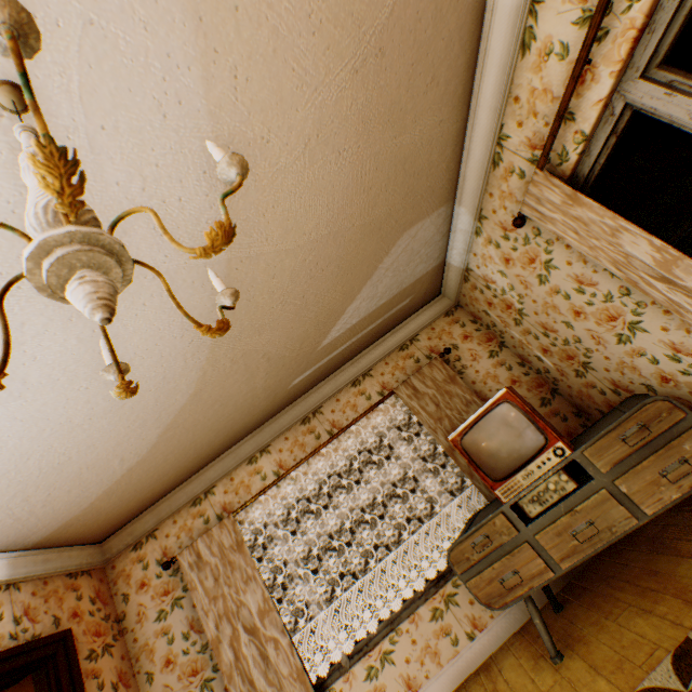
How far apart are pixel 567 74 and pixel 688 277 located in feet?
4.59

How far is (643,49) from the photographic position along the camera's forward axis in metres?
1.76

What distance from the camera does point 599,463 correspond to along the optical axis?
2445 mm

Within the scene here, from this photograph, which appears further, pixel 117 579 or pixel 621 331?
pixel 117 579

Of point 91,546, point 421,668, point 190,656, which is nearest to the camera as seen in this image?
point 421,668

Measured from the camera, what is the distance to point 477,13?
2094 millimetres

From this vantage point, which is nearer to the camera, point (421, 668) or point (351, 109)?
point (351, 109)

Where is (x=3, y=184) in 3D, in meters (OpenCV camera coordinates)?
(-1.37, -0.65, 1.39)

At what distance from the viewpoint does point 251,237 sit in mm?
2277

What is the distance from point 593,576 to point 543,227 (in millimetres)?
3089

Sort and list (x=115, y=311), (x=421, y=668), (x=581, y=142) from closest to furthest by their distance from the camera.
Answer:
1. (x=115, y=311)
2. (x=581, y=142)
3. (x=421, y=668)

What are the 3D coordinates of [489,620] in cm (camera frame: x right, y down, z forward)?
(138, 263, 333)

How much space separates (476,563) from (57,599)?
13.0 feet

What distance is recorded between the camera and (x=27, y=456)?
248 cm

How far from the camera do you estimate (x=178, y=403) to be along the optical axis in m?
3.09

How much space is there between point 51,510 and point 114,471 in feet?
1.86

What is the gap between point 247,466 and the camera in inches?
170

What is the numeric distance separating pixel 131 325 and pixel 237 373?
1.19 metres

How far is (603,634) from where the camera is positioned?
7.80ft

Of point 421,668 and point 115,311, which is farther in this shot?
point 421,668

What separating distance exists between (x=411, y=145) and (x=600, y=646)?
3.68 meters

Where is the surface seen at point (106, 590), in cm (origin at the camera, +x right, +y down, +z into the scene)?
(-269, 275, 388)

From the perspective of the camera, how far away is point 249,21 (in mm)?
1479
